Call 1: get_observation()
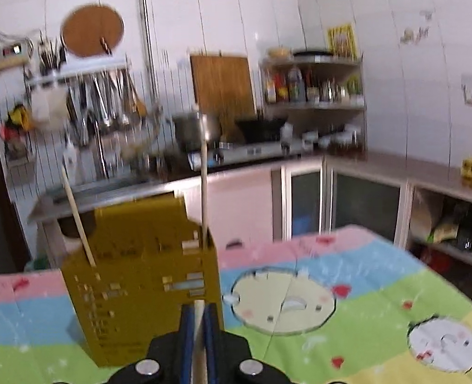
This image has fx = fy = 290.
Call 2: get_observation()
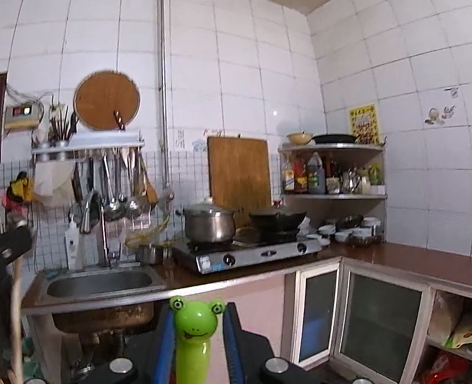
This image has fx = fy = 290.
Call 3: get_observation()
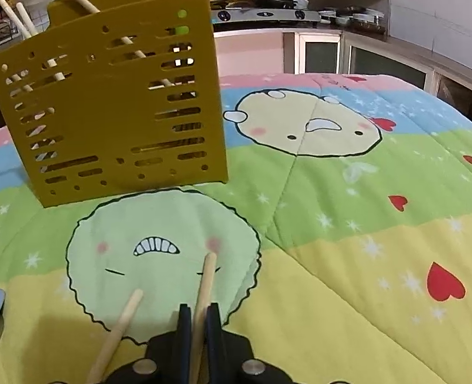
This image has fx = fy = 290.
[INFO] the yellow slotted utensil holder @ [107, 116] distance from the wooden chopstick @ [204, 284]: 120 millimetres
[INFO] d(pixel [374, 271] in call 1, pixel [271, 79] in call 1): 1866 millimetres
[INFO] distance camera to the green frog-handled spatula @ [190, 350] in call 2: 106 millimetres
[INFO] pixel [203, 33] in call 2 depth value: 1751 millimetres
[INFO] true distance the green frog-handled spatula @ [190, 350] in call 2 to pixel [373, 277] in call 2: 1399 millimetres
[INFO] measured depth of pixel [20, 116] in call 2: 1155 millimetres
